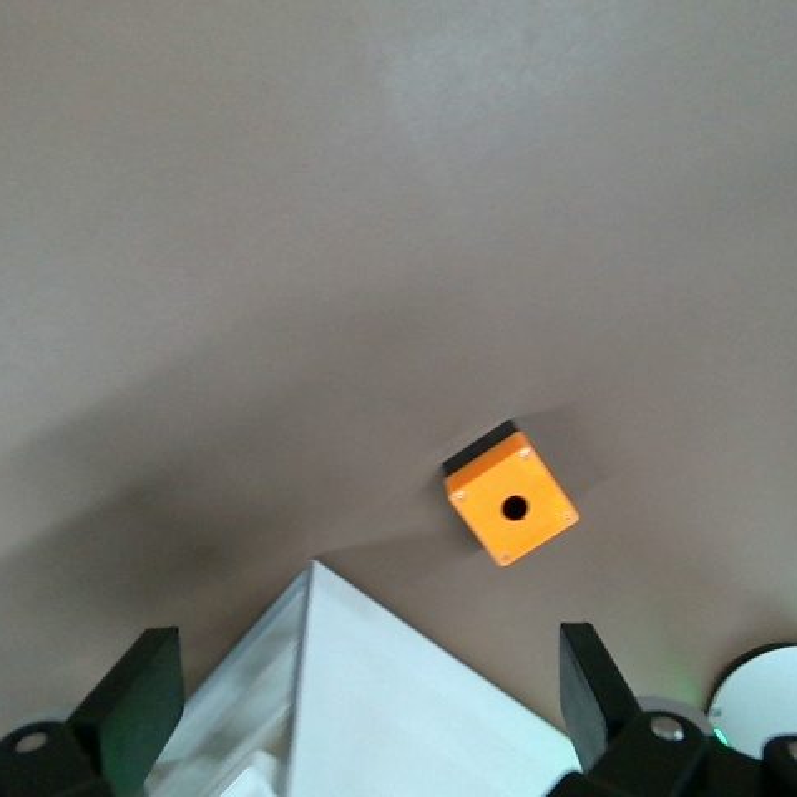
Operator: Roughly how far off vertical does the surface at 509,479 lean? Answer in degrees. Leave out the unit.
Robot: 87
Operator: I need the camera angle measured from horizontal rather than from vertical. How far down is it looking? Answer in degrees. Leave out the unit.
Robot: 72
